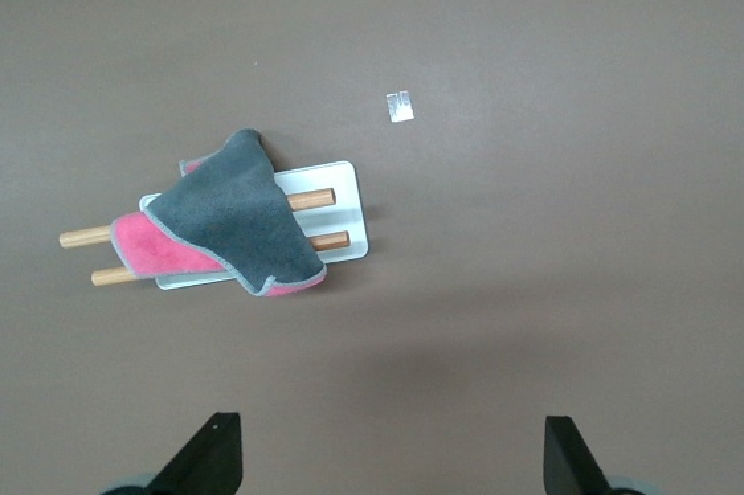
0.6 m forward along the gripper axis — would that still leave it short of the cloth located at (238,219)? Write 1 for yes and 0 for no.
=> 0
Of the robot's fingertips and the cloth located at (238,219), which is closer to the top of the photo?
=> the cloth located at (238,219)
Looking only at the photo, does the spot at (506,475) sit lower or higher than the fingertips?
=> lower
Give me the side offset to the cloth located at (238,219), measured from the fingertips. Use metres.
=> left: 0.148
